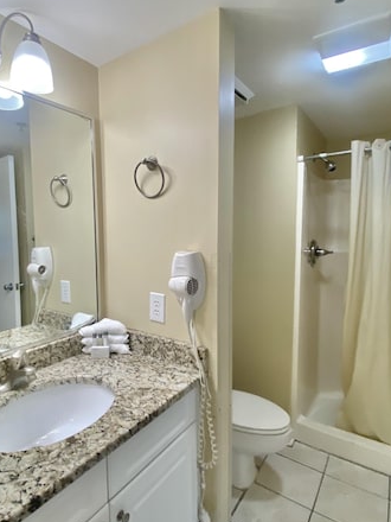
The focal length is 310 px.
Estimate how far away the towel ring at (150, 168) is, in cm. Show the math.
Endpoints: (151, 156), (151, 199)
Real span: about 18.3 cm
Span in the image = 199 - 156 = 43 px
Depth = focal length * real span / span in the image = 310 * 18.3 / 43 = 131.9 cm
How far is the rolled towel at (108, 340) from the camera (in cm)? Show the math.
Endpoints: (80, 340), (129, 338)
Real span: about 22.0 cm
Span in the image = sqrt((129 - 80)^2 + (340 - 338)^2) = 49 px
Depth = focal length * real span / span in the image = 310 * 22.0 / 49 = 139.2 cm
